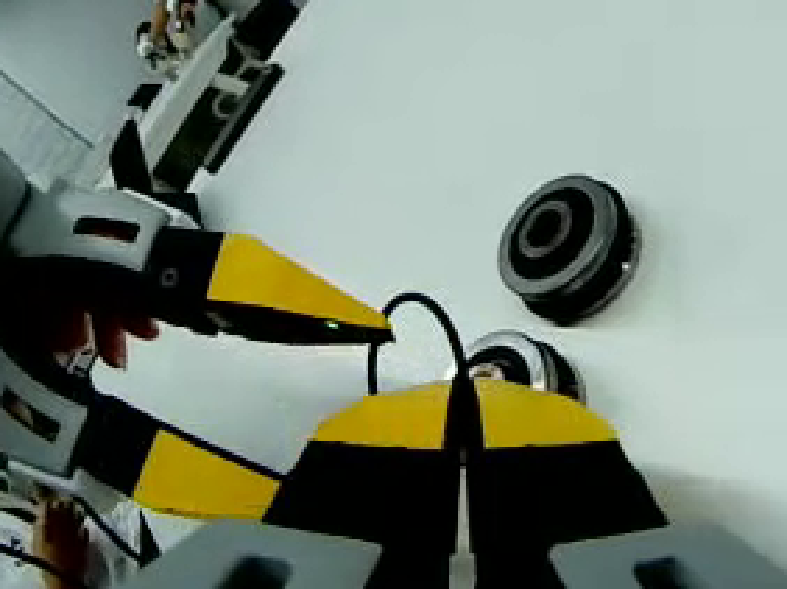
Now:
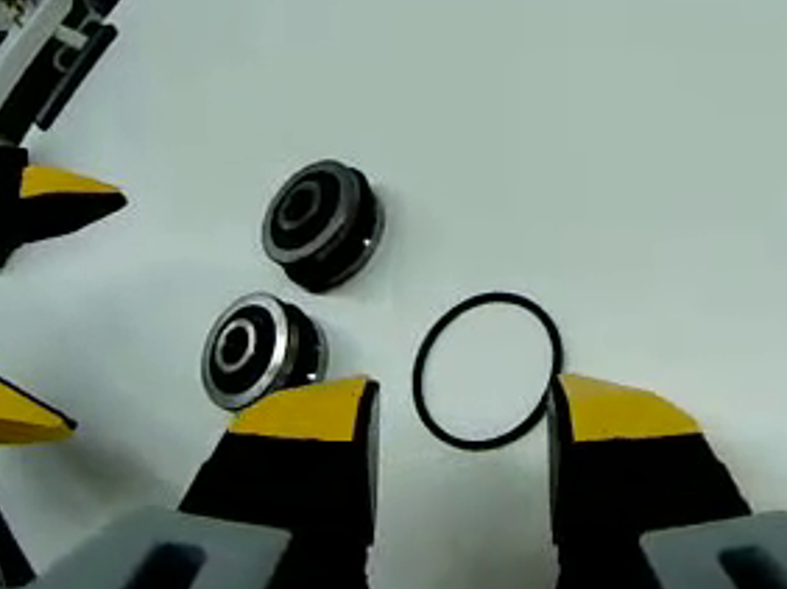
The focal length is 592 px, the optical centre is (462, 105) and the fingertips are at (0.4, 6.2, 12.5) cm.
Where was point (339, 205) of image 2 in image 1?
[594, 226]
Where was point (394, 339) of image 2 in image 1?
[664, 372]
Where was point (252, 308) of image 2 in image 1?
[496, 349]
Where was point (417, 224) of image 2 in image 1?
[678, 242]
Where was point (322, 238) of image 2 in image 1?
[578, 264]
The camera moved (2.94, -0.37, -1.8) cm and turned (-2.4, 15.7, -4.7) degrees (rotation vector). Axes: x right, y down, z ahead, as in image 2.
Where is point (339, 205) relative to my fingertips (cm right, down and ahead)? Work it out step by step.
In image 1: (594, 226)
Lens distortion: too large to triangulate
Estimated depth ≈ 18.9 cm
Right of the camera = (x - centre x) · depth / focal length = (339 - 462) · 18.9 / 592 = -3.9 cm
Down from the camera = (y - centre y) · depth / focal length = (205 - 105) · 18.9 / 592 = 3.2 cm
From the fingertips = (right, down, depth) - fingertips = (-3.9, 3.2, 18.9) - (0.4, 6.2, 12.5) = (-4.3, -3.0, 6.4) cm
Would the fingertips close on that exact spot? no
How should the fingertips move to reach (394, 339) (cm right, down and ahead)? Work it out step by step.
In image 1: (664, 372)
Lens distortion: too large to triangulate
Estimated depth ≈ 16.6 cm
Right of the camera ≈ -2.0 cm
Down from the camera ≈ 7.0 cm
From the fingertips = (right, down, depth) - fingertips = (-2.0, 7.0, 16.6) - (0.4, 6.2, 12.5) = (-2.4, 0.8, 4.1) cm
Would the fingertips close on that exact spot? no
